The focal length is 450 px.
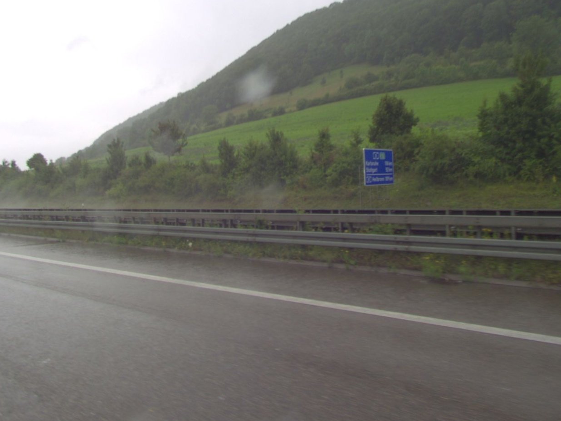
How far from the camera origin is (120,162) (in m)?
62.0

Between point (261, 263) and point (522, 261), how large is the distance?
566 centimetres

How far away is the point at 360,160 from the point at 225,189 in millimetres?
13535

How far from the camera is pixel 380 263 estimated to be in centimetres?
1002

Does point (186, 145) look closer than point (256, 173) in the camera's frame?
No

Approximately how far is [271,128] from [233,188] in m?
6.81

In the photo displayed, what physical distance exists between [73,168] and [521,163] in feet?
213

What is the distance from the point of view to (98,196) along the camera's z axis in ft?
201

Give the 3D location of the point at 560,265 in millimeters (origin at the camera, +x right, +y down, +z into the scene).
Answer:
(4686, 891, 8315)

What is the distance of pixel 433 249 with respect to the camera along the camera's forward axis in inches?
367

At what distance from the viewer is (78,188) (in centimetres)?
6412

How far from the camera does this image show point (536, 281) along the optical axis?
27.7 feet

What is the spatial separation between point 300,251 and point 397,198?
2385 cm

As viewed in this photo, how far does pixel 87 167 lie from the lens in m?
69.2

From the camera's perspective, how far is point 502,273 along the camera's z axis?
8.66 m

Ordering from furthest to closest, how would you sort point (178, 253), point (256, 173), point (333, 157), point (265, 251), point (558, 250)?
point (256, 173)
point (333, 157)
point (178, 253)
point (265, 251)
point (558, 250)

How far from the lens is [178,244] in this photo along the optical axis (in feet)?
45.5

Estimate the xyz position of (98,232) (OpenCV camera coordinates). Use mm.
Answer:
(-6930, 825, 16558)

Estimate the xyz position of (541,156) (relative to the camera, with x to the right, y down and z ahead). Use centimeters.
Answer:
(1645, -340, 3095)

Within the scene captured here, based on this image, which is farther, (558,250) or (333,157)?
(333,157)

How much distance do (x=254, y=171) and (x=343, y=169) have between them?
9.34 m

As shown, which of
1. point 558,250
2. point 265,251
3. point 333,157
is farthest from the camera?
point 333,157

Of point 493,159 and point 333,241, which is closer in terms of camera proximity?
point 333,241
